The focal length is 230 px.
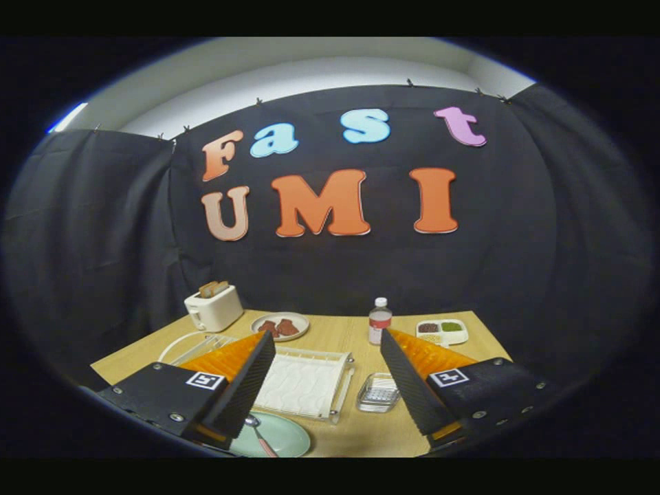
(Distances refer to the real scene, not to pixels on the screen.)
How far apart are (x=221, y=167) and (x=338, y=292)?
2.690 feet

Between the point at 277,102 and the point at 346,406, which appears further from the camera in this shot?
the point at 277,102

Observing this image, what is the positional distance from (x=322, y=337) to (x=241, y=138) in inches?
38.17

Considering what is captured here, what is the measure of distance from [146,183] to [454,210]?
57.29 inches

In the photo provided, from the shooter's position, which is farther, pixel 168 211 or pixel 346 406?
pixel 168 211

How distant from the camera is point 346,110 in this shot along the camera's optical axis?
0.700 meters

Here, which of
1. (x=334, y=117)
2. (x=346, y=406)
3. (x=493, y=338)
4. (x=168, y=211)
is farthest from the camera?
(x=168, y=211)

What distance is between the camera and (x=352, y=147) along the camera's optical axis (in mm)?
737

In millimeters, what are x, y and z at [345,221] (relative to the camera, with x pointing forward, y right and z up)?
(804, 56, 107)

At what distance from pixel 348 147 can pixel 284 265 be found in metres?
0.580

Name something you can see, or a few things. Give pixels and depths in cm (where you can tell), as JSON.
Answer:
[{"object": "spoon", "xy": [260, 434]}, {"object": "green plate", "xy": [287, 441]}, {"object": "white dish rack", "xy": [304, 382], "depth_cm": 44.9}, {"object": "small clear basket", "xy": [377, 394]}]

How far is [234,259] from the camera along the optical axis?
960 millimetres

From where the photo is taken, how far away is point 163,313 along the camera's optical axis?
99.6 centimetres

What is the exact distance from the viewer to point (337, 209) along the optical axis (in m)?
0.800

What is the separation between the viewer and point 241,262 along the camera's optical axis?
953mm

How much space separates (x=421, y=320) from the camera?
74.3 cm

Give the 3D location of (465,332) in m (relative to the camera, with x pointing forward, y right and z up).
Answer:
(0.571, 0.433, -0.300)

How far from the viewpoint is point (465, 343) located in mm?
536
